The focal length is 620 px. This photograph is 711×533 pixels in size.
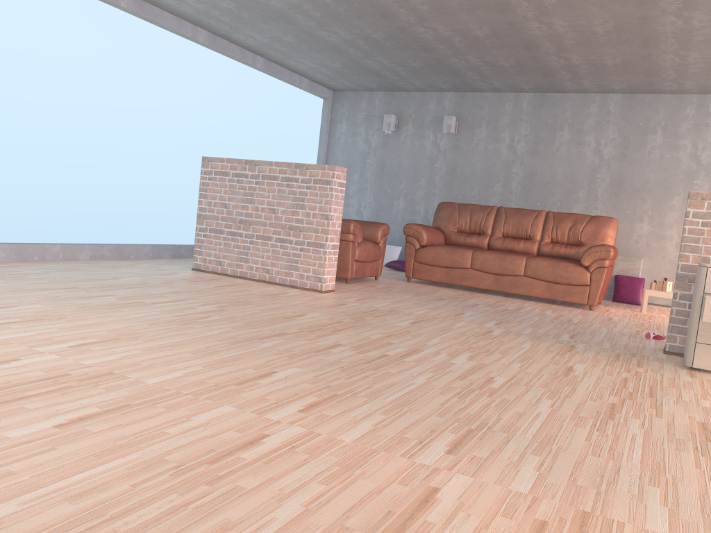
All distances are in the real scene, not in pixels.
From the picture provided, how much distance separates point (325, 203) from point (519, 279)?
2.35 m

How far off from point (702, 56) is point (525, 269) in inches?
99.4

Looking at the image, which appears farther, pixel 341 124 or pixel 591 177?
pixel 341 124

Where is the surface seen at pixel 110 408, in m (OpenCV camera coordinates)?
(-0.75, 0.44, 1.89)

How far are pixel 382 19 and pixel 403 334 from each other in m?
3.29

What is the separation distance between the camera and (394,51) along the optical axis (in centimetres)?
665

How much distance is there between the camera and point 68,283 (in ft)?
13.7

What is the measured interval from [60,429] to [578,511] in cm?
138

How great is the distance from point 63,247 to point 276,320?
110 inches

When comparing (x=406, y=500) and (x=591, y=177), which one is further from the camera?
(x=591, y=177)

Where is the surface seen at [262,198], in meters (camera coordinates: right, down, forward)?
(-0.81, -0.59, 5.36)

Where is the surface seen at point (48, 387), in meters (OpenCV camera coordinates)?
(-1.00, 0.40, 2.02)

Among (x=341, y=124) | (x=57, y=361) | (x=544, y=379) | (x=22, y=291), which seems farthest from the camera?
(x=341, y=124)

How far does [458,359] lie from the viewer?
10.2 ft

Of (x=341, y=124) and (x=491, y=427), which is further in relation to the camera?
(x=341, y=124)

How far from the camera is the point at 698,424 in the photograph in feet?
7.96

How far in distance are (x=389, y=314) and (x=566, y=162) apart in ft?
14.6

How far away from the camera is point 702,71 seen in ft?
20.1

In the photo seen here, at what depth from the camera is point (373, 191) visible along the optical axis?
8.91m

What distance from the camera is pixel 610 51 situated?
583 centimetres

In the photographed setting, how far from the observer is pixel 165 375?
2.29 m

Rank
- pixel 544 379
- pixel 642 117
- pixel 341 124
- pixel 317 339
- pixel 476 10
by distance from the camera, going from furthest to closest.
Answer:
pixel 341 124 > pixel 642 117 > pixel 476 10 > pixel 317 339 > pixel 544 379

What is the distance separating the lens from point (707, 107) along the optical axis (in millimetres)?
7000
